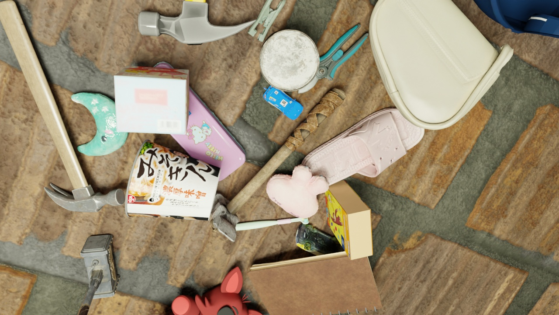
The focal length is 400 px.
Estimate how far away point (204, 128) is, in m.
0.644
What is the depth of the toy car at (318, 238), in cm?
78.0
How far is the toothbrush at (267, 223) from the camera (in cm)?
75.9
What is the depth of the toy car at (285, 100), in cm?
66.0
